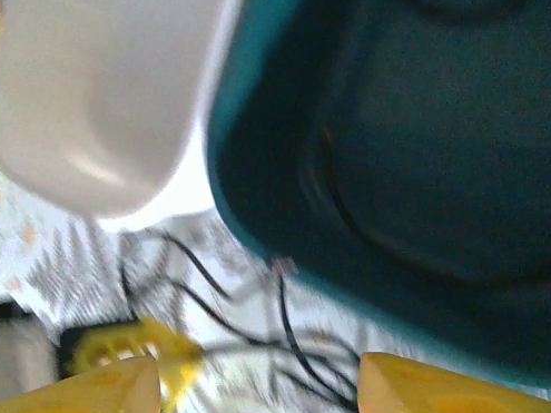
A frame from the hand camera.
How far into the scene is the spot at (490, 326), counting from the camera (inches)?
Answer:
5.9 in from the camera.
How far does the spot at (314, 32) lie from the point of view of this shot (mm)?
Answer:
198 mm from the camera.
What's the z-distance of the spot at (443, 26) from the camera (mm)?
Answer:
About 189 mm.
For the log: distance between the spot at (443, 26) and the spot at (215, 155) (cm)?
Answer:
11.4 cm
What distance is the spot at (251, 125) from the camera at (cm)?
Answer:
Roughly 17.9 cm from the viewpoint.
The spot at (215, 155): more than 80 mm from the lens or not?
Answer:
Yes
